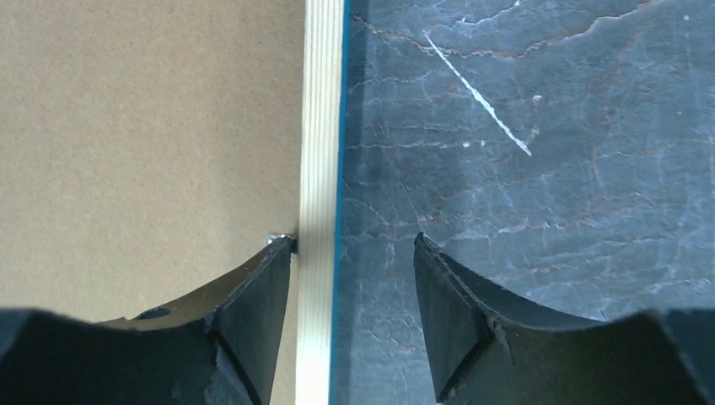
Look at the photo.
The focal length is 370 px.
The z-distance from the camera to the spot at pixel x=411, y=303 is 6.7 inches.
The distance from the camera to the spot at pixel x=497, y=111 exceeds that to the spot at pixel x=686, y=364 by 4.9 inches.
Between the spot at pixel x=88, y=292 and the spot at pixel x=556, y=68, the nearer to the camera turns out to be the spot at pixel x=556, y=68.
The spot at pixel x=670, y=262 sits 6.4 inches from the camera.
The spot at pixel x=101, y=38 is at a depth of 6.0 inches.
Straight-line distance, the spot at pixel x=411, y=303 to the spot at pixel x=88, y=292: 6.1 inches.
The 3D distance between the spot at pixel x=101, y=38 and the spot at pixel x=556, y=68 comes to 7.5 inches.
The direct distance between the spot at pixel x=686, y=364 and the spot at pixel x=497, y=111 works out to 5.4 inches.
